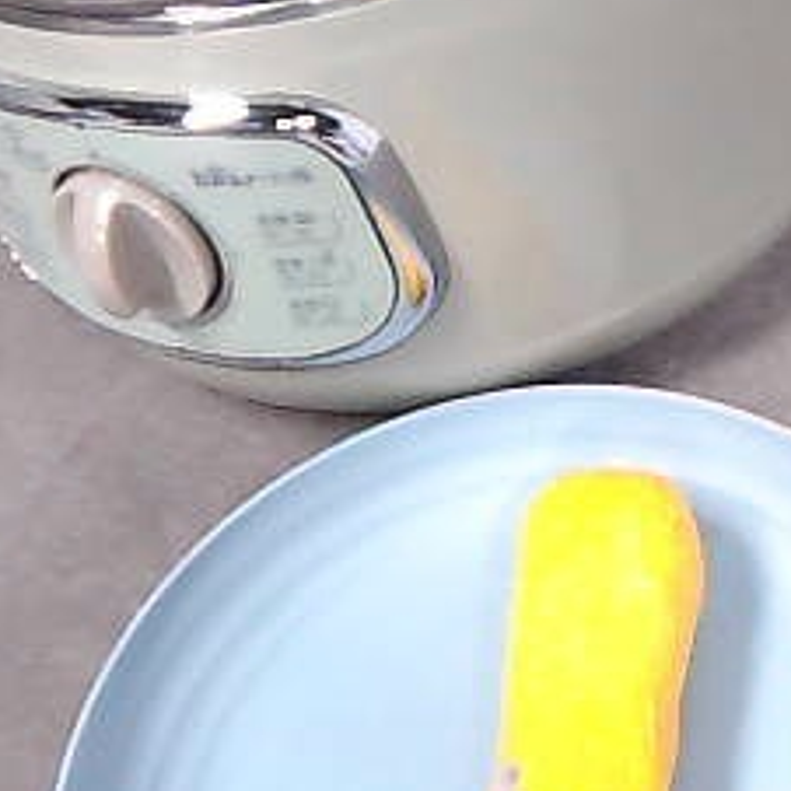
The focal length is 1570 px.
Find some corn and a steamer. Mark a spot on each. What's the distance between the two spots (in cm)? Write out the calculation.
Corn: pixel (603, 670), depth ~ 32.3 cm
Steamer: pixel (579, 110), depth ~ 32.2 cm
Offset across the image ~ 11.5 cm
Depth offset = 32.3 - 32.2 = 0.1 cm
Straight-line distance = sqrt(offset across the image**2 + depth offset**2) = sqrt(11.5**2 + 0.1**2) = 11.5 cm
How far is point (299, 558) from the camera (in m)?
0.379
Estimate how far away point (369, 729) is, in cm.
35.8
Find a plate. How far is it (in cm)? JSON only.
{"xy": [232, 775], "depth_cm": 35.8}
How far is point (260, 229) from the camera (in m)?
0.329
